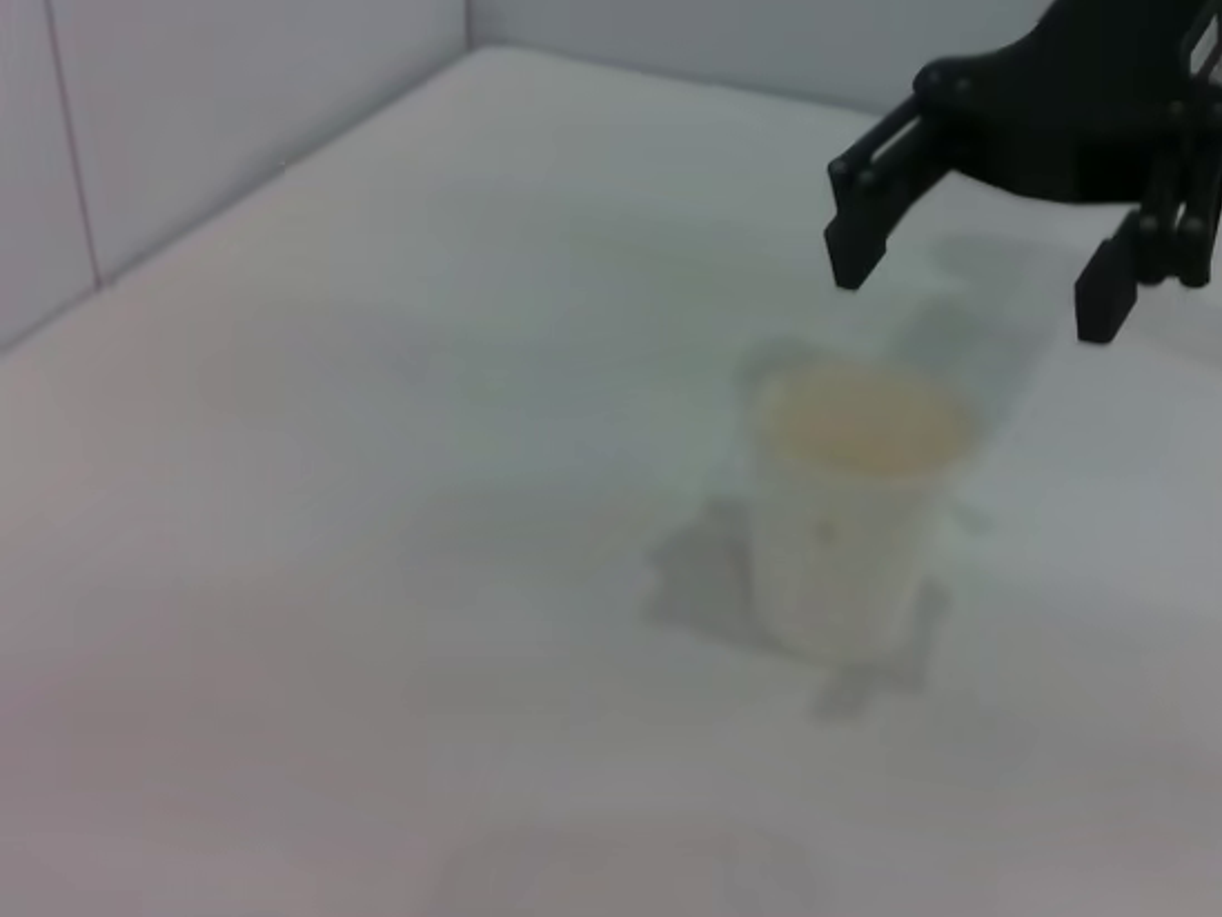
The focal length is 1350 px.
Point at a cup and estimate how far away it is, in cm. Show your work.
Location: (858, 441)
Edges: (789, 649), (881, 368)
Size in pixels = √((881 − 789)² + (649 − 368)²) = 296 px
Actual size ≈ 9.8 cm
Distance from the camera = focal length × actual size ÷ size in pixels = 1350 × 9.8 ÷ 296 = 44.7 cm
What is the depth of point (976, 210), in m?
0.760
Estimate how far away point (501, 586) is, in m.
0.461
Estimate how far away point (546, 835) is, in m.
0.377
